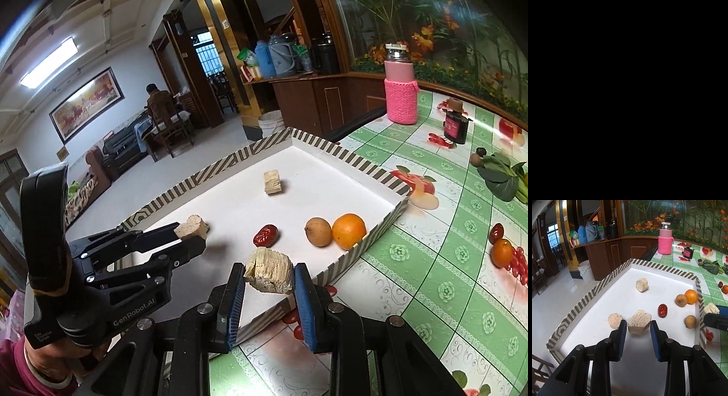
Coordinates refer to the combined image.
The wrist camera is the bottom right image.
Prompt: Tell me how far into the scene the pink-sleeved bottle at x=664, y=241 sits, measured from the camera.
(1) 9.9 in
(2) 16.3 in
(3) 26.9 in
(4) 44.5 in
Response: 2

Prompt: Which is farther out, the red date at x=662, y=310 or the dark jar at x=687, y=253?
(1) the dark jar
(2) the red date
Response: 1

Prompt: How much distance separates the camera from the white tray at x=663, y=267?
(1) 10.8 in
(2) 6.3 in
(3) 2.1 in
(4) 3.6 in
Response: 1

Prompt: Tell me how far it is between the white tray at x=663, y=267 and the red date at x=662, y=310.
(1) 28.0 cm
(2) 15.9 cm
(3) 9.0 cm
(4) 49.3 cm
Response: 2

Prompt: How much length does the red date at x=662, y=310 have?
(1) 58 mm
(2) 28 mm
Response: 2

